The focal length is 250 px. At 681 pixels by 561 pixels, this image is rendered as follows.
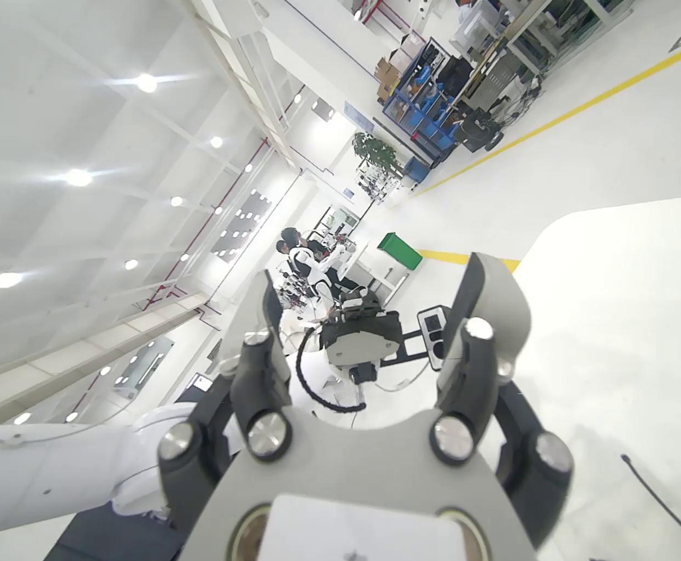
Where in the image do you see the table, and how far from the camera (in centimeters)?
[620,321], 25.4 centimeters

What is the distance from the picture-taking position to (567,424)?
252 mm

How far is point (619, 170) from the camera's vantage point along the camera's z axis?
1.111m

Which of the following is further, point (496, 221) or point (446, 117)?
point (446, 117)

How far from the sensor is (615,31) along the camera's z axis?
5.992 ft

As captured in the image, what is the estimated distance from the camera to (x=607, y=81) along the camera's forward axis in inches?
61.87

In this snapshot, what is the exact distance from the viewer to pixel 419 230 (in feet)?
11.458

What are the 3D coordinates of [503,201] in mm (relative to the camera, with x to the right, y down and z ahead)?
(1407, -679, 1911)

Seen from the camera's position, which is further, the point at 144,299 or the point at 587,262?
the point at 144,299

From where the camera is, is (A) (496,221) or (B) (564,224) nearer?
(B) (564,224)

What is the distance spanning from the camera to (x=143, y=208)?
4.623 metres

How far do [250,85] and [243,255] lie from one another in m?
3.840

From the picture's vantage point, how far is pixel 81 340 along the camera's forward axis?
16.758ft

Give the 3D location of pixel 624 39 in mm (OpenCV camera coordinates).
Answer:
(2374, -2019, 1651)

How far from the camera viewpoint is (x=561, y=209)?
1.317m

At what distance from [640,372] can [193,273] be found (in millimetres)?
7881

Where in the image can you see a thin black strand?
(649, 489)

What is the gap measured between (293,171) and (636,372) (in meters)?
7.118

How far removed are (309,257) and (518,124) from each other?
2.929 meters
